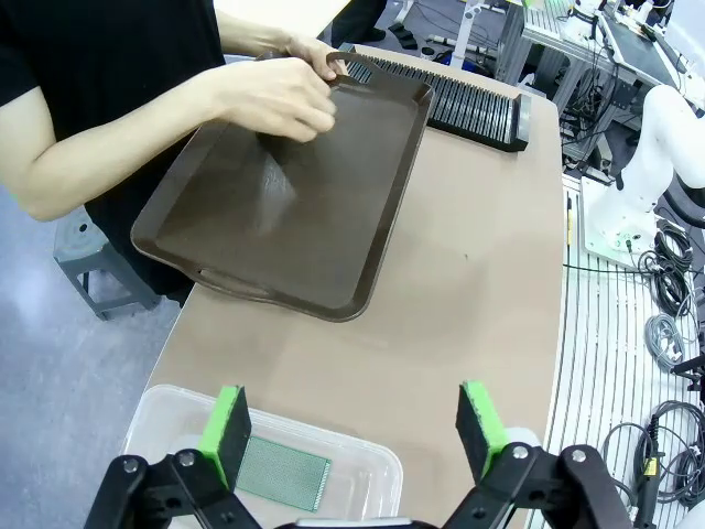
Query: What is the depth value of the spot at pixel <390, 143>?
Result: 507 millimeters.
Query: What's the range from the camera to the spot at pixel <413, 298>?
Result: 616 millimeters.
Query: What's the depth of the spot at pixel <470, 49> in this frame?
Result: 2490 millimeters.
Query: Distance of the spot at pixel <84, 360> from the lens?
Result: 1351 millimeters.
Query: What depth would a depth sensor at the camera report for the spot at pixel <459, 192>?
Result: 726 millimeters.
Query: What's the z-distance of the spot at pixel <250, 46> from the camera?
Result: 591 millimeters.
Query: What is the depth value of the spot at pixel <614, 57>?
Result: 1323 millimeters.
